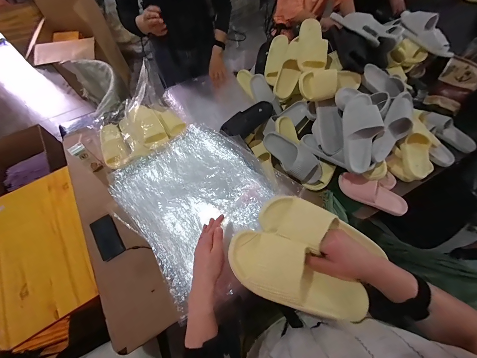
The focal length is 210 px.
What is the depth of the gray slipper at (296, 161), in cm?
82.8
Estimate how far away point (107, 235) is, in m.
0.794
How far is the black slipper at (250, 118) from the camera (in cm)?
93.7
